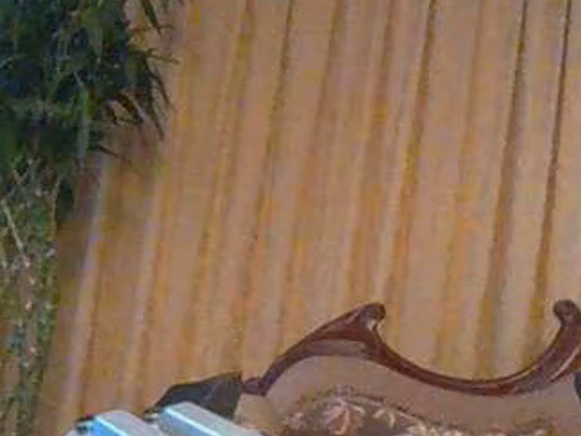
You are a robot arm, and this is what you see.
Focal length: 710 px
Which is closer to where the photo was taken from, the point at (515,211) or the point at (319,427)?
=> The point at (319,427).
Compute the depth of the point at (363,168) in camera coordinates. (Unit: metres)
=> About 2.56m.
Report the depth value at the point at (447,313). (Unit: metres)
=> About 2.51m.
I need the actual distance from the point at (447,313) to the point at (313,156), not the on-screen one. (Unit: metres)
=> About 0.76m.
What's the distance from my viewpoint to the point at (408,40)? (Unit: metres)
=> About 2.58m.
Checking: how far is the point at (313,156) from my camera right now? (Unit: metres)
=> About 2.61m.
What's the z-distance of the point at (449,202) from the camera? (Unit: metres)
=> About 2.52m.
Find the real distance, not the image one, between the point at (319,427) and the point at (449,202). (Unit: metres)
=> About 1.11m.
